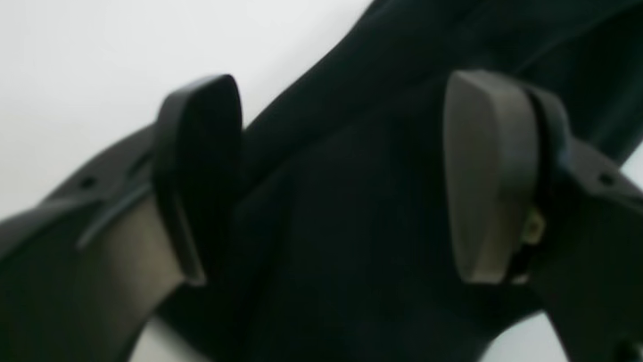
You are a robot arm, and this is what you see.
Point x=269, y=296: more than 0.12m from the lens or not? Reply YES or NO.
YES
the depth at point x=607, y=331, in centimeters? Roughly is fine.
about 7cm
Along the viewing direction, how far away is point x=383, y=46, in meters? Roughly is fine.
about 0.22m
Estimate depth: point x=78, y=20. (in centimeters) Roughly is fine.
about 24cm
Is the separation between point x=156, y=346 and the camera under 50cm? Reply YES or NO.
YES
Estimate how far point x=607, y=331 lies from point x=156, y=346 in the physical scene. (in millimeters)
about 223mm
